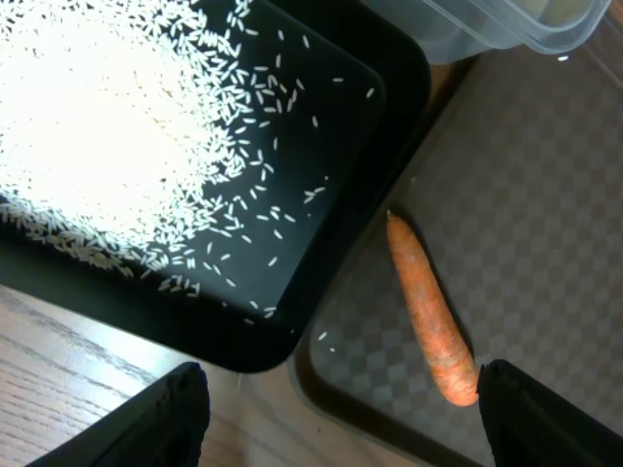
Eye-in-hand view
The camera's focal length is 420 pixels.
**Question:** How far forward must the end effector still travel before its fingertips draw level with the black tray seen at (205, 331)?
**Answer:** 11.1 centimetres.

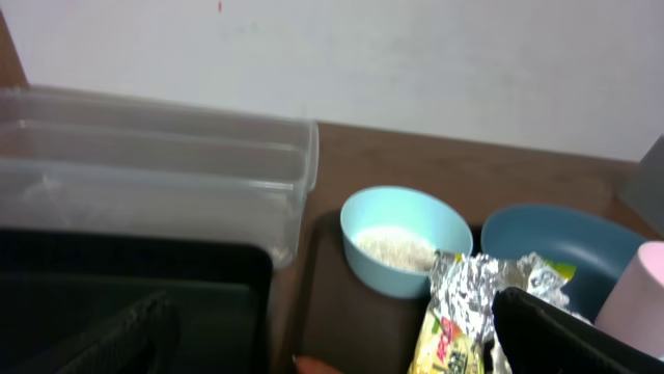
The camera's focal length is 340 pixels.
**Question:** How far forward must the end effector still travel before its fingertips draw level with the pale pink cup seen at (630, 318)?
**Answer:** 10.6 centimetres.

